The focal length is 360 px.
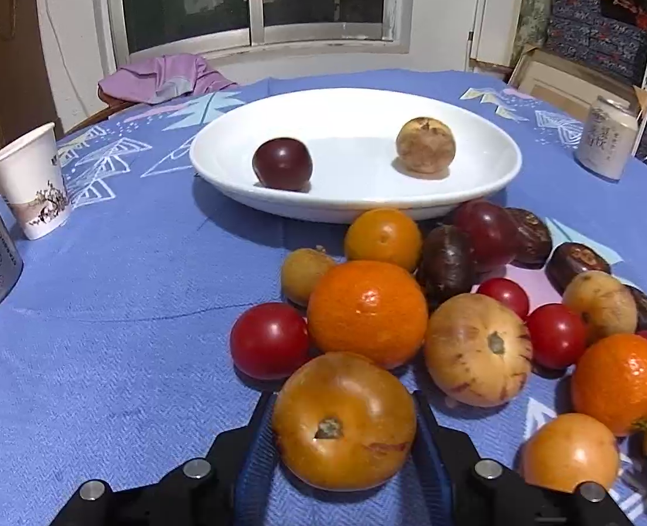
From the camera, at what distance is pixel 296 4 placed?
116.6 centimetres

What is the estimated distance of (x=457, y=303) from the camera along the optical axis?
128 mm

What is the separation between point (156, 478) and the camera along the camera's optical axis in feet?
0.35

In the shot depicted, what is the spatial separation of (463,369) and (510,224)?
0.309ft

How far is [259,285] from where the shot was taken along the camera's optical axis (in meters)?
0.19

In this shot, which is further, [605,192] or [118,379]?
[605,192]

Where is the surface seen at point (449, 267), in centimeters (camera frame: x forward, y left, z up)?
(14.8, -5.4, -0.1)

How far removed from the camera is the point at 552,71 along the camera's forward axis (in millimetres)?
1091

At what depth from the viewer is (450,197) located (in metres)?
0.18

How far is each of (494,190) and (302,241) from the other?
117 mm

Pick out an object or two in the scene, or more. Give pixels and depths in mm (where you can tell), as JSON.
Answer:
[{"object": "can", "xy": [605, 137], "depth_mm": 291}, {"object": "paper cup", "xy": [32, 184]}]

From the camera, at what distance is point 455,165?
276 mm

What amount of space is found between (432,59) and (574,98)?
1.983ft

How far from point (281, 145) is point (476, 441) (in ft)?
0.64

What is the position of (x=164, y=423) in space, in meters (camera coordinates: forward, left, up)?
(0.126, 0.066, -0.063)

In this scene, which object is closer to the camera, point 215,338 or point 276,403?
point 276,403

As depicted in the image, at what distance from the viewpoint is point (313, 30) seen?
1.24m

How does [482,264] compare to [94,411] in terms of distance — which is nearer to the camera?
[94,411]
